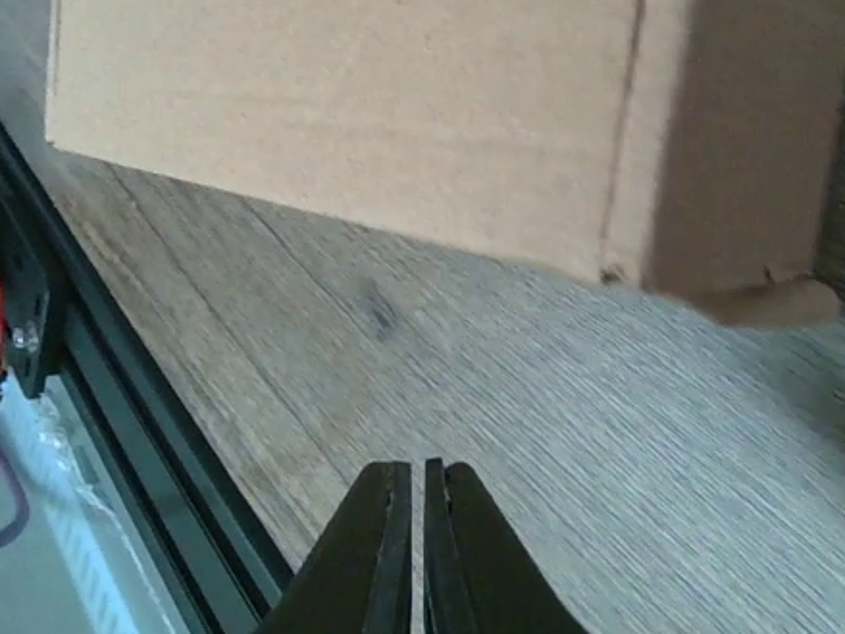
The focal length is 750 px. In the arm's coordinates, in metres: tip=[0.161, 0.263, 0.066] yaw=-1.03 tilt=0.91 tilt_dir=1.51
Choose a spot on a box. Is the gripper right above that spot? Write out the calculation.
Box: at (530, 18)
Spot straight below the gripper: (644, 433)
Error right in the image ≈ 0.017 m (measured in the arm's xy plane; from this camera angle, the point appears left of the landing spot)
Error up in the image ≈ 0.060 m
Image right, in the arm's axes = (cos(yaw), sin(yaw)) = (cos(-1.03), sin(-1.03)) = (0.515, -0.857)
Image up, in the arm's axes = (-sin(yaw), cos(yaw)) = (0.857, 0.515)
Move = error right × image right + error up × image up = 0.017 × (0.515, -0.857) + 0.060 × (0.857, 0.515) = (0.060, 0.016) m
Target = tip + move = (0.161, 0.263) + (0.060, 0.016) = (0.221, 0.279) m
Distance to move = √(0.060² + 0.016²) = 0.062 m
Lined up (within 0.02 m)? 0.062 ≥ 0.02, so no
